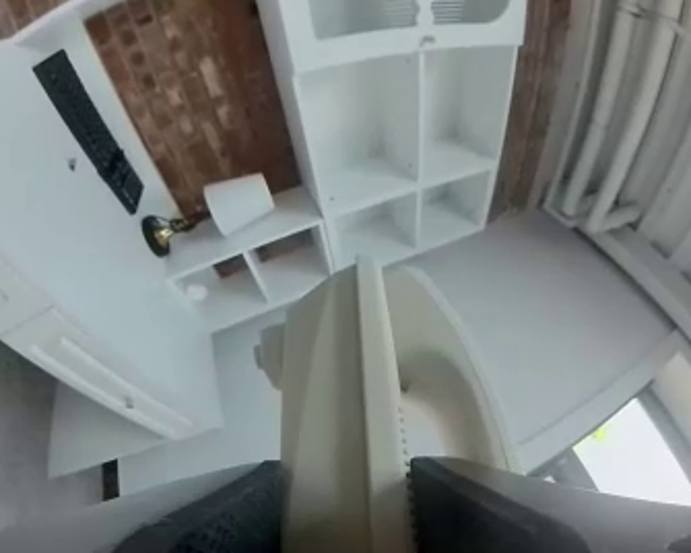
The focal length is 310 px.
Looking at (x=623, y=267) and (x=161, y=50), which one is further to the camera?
(x=623, y=267)

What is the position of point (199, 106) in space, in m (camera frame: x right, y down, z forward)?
(-0.460, -0.553, 0.897)

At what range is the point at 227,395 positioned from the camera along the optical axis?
124.6 centimetres

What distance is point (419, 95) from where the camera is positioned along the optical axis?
2.693 feet

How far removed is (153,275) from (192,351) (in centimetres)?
26.6

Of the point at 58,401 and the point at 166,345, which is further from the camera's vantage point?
the point at 58,401

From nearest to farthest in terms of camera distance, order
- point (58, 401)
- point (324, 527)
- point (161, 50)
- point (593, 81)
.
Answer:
point (324, 527)
point (161, 50)
point (58, 401)
point (593, 81)

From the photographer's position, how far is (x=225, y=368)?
1336 mm

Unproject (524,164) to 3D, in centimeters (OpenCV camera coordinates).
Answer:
(101.0, -65.4, 161.9)

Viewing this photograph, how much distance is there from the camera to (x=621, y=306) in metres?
1.334

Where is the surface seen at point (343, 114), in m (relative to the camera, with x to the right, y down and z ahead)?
(-0.005, -0.557, 1.028)

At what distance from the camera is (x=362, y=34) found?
0.639 m

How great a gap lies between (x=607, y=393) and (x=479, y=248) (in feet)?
3.221

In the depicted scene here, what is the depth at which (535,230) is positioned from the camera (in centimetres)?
175.7

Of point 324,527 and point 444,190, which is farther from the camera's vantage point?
point 444,190

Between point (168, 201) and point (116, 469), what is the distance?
3.884ft

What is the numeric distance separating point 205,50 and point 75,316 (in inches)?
32.55

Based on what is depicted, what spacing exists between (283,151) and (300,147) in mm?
220

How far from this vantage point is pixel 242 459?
3.484ft

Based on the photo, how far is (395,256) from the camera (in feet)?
4.081

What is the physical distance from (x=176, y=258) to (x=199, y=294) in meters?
0.152

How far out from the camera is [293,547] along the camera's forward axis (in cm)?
7.1

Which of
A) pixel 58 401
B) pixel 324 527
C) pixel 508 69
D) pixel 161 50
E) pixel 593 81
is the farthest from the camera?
pixel 593 81
